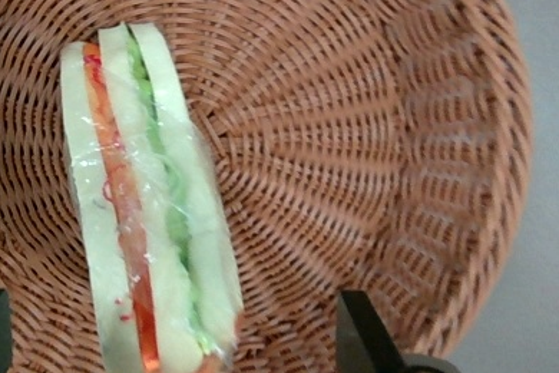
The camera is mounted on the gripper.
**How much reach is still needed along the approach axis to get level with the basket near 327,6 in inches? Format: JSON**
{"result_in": 4.6}

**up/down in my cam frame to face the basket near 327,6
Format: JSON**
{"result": "up"}

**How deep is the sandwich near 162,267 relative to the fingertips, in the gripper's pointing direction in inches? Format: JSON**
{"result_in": 1.0}

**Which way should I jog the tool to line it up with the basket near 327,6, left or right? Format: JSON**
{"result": "right"}

